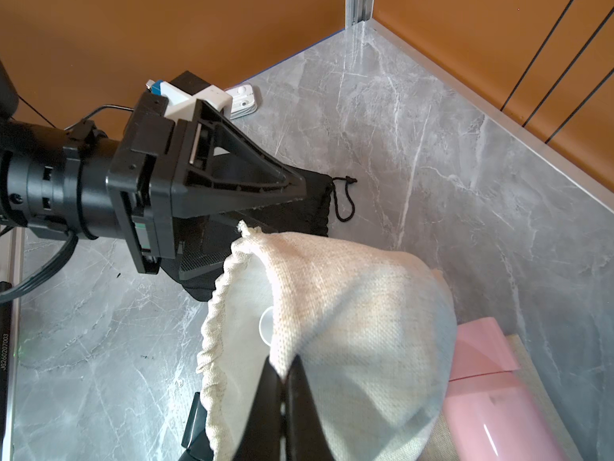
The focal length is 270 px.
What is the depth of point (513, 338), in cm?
25.5
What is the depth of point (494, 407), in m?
0.189
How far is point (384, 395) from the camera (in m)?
0.095
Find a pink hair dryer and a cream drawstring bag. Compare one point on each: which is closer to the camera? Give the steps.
Pink hair dryer: at (496, 422), depth: about 18.5 cm
Cream drawstring bag: at (364, 316), depth: about 9.7 cm
Comparison: 9.7 < 18.5
Closer to the camera: cream drawstring bag
